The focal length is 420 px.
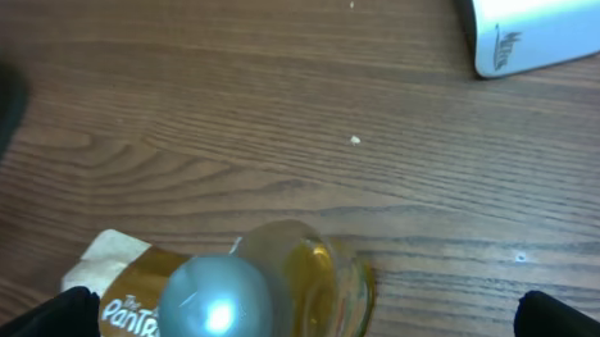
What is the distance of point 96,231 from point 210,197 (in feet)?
0.308

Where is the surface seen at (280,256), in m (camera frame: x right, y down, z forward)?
(-0.006, 0.027, 0.130)

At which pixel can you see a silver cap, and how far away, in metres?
(218, 313), 0.097 metres

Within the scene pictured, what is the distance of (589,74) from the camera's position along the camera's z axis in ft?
0.812

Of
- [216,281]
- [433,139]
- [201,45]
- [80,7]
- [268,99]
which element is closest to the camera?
[216,281]

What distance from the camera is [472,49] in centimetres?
24.9

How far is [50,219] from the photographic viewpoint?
331 mm

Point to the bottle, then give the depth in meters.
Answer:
(321, 287), 0.141 meters

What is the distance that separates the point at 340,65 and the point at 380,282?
15.2 cm

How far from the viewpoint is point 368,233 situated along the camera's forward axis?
10.19 inches

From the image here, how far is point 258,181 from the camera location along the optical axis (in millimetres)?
290

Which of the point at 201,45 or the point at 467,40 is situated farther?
the point at 201,45

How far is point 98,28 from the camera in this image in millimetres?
380

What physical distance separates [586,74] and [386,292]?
183 millimetres

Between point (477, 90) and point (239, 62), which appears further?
point (239, 62)

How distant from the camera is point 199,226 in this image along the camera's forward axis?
0.293 meters

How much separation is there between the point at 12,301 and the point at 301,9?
0.312 meters

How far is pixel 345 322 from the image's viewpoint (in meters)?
0.171

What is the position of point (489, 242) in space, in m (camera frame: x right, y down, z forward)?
(0.110, 0.043, 0.237)
